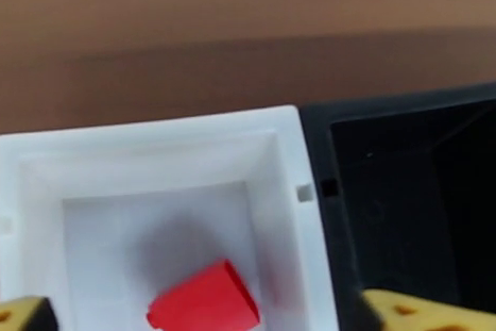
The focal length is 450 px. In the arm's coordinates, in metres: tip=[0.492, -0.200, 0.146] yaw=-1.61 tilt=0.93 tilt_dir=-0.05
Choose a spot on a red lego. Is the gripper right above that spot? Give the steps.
Red lego: at (206, 310)
Where the gripper would land: (189, 317)
Error right in the picture ≈ 0.007 m
Error up in the picture ≈ 0.003 m
Picture right, in the arm's axes = (cos(yaw), sin(yaw)) = (cos(-1.61), sin(-1.61)) = (-0.039, -0.999)
Picture up, in the arm's axes = (-sin(yaw), cos(yaw)) = (0.999, -0.039)
Move = error right × picture right + error up × picture up = 0.007 × (-0.039, -0.999) + 0.003 × (0.999, -0.039) = (0.003, -0.007) m
New position = tip + move = (0.492, -0.200) + (0.003, -0.007) = (0.495, -0.207) m
Length of the move = √(0.003² + (-0.007)²) = 0.008 m
Lined up (within 0.02 m)? 0.008 < 0.02, so yes
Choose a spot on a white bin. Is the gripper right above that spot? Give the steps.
White bin: at (108, 213)
Where the gripper would land: (189, 317)
Error right in the picture ≈ -0.042 m
Error up in the picture ≈ 0.053 m
Picture right, in the arm's axes = (cos(yaw), sin(yaw)) = (cos(-1.61), sin(-1.61)) = (-0.039, -0.999)
Picture up, in the arm's axes = (-sin(yaw), cos(yaw)) = (0.999, -0.039)
Move = error right × picture right + error up × picture up = -0.042 × (-0.039, -0.999) + 0.053 × (0.999, -0.039) = (0.055, 0.040) m
New position = tip + move = (0.492, -0.200) + (0.055, 0.040) = (0.547, -0.160) m
Length of the move = √(0.055² + 0.040²) = 0.068 m
Lined up (within 0.02 m)? 0.068 ≥ 0.02, so no
